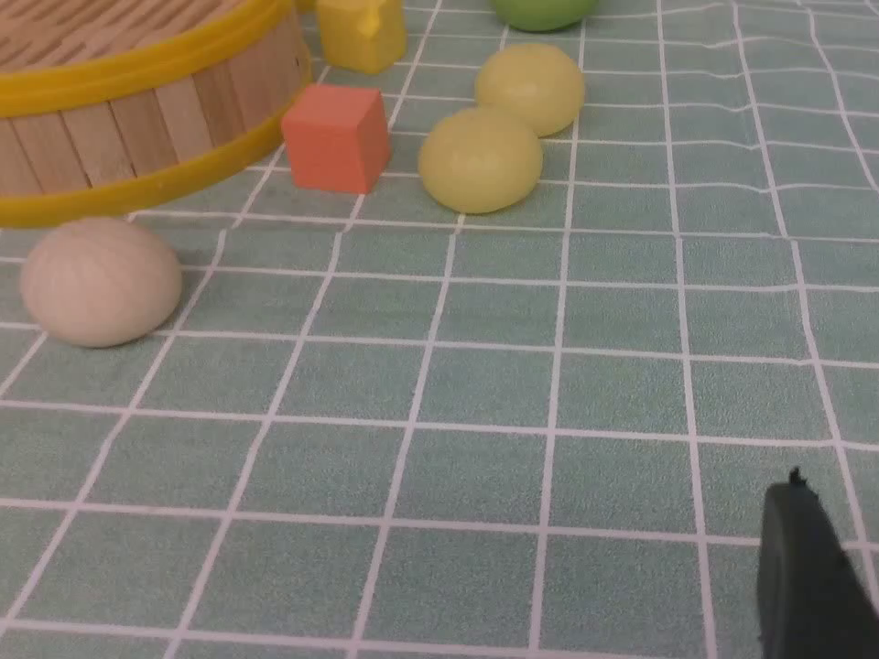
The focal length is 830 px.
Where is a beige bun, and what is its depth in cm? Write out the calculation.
Pixel: (102, 281)
Opposite edges: (88, 219), (115, 345)
Span in pixels = √((115 − 88)² + (345 − 219)²) = 129 px
True span ≈ 4.9 cm
Distance = focal length × true span ÷ span in pixels = 830 × 4.9 ÷ 129 = 31.5 cm
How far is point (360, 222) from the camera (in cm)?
38.3
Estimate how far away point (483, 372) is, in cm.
31.2
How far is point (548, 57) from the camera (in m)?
0.43
